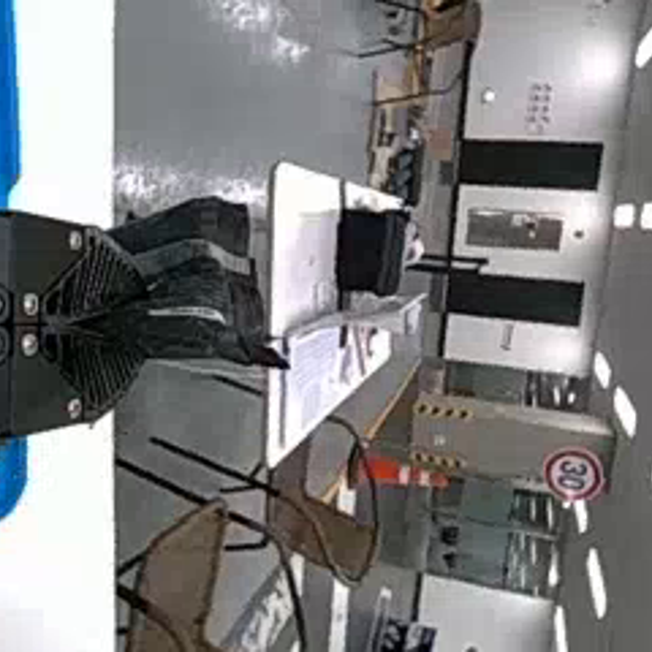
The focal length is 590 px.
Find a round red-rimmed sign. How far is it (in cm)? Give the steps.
Position in the image: (574, 476)
Opposite edges: (544, 475), (604, 475)
Size in the image = 604 − 544 = 60 px
Physical size ≈ 47.8 cm
Distance from the camera = focal length × physical size / size in the image = 590 × 47.8 / 60 = 470.0 cm
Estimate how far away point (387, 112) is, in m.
4.65
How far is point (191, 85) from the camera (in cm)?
213.8
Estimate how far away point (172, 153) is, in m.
2.05
